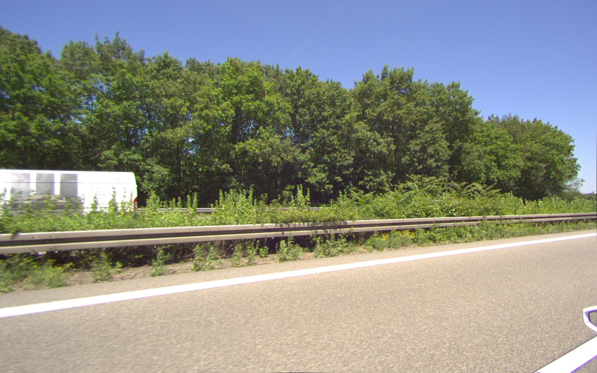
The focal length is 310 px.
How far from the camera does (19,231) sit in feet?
15.7

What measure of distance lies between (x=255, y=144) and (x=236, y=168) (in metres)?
11.5

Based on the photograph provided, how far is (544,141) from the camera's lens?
193 ft

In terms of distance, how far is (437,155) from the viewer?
144 ft

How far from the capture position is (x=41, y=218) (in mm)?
5470

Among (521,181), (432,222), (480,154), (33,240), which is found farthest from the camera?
(521,181)

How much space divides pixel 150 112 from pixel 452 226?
124 feet

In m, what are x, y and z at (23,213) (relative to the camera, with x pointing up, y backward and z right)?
(-0.47, -6.00, -5.44)

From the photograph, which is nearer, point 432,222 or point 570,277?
point 570,277

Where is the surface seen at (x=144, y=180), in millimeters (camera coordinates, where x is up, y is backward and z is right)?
(323, -12989, -6638)

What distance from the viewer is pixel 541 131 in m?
60.5

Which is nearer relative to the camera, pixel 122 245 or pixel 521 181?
pixel 122 245

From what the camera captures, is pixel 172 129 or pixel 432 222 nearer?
pixel 432 222

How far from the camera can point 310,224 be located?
24.7 ft

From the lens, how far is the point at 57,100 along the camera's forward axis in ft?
93.7

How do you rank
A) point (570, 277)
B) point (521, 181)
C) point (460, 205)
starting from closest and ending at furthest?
point (570, 277) < point (460, 205) < point (521, 181)

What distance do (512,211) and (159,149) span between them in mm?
39364

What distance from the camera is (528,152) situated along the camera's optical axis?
5687 centimetres

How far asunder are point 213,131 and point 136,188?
876 inches

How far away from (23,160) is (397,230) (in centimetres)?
3530

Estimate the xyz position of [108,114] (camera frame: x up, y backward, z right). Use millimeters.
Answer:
(7939, -33879, -21260)

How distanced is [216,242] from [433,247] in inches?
216

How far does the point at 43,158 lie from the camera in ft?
104
